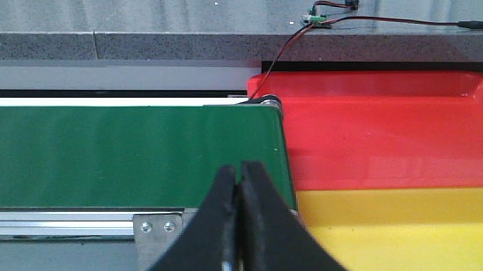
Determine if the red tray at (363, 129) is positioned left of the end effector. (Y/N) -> N.
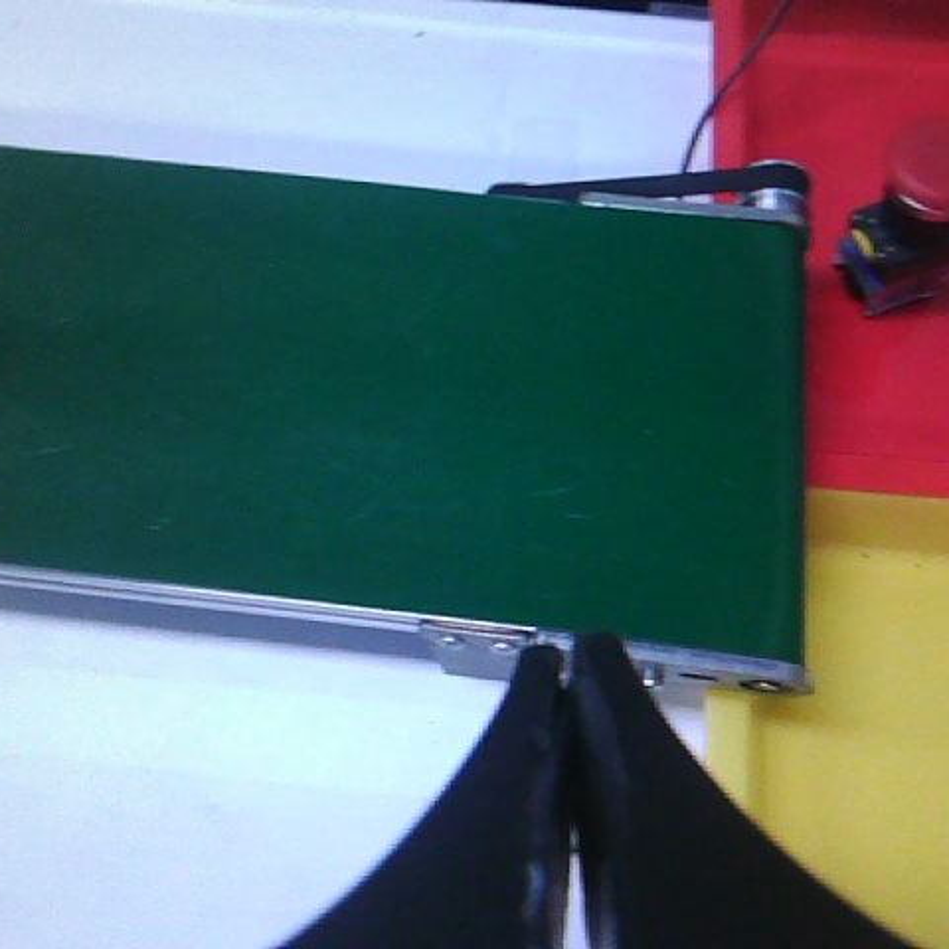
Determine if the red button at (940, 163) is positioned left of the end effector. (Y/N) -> N.
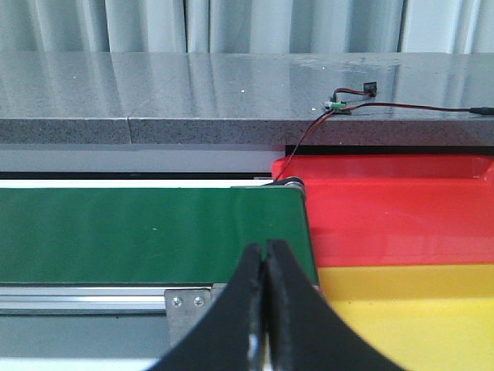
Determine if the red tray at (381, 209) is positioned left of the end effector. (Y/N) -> N.
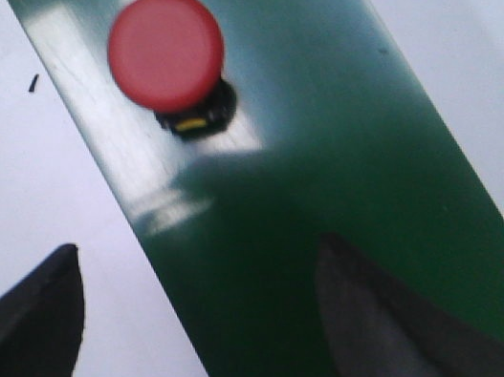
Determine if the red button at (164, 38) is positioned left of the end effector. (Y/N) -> Y.
